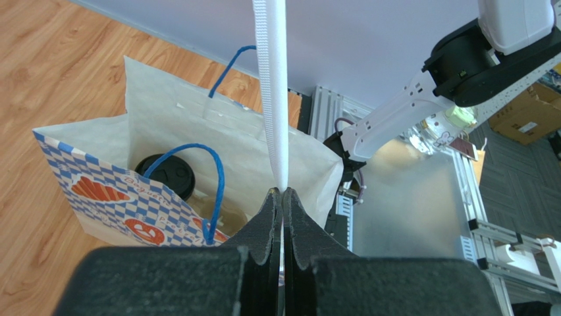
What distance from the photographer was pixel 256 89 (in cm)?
75.1

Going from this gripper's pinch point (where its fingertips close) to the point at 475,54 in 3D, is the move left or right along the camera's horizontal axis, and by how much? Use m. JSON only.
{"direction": "right", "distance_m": 0.255}

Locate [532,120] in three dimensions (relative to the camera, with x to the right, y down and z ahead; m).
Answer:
(2.300, -0.377, 2.616)

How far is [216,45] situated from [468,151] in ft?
2.909

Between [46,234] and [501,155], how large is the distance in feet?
10.356

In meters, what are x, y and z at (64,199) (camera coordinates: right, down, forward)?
(-0.365, 0.065, 0.464)

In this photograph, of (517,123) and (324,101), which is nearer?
(324,101)

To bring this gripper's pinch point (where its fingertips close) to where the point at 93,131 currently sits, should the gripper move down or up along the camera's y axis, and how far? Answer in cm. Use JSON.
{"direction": "up", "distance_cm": 4.6}

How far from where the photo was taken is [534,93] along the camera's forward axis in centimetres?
250.1

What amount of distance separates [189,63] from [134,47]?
5.01 inches

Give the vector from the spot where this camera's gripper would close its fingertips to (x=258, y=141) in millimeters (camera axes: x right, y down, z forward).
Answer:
(-36, -45, 242)

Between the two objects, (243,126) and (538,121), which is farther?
(538,121)

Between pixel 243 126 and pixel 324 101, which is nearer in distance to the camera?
pixel 243 126

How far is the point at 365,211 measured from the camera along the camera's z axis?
682 mm

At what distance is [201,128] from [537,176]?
3.320 metres

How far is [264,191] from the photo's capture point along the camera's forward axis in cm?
47.2

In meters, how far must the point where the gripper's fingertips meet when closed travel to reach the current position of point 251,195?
0.343

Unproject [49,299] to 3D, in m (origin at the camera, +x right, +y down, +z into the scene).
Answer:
(-0.334, 0.196, 0.398)

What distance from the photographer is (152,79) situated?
1.058ft

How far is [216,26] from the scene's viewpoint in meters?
0.736

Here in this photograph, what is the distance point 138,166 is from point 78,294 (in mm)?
432

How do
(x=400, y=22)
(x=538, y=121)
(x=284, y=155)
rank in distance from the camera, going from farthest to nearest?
1. (x=538, y=121)
2. (x=400, y=22)
3. (x=284, y=155)

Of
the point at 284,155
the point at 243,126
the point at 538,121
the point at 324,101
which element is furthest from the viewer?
the point at 538,121

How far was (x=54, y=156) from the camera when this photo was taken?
265 mm

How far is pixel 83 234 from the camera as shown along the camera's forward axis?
0.451 metres

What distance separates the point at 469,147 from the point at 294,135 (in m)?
0.881

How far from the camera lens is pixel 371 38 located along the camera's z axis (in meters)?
0.721
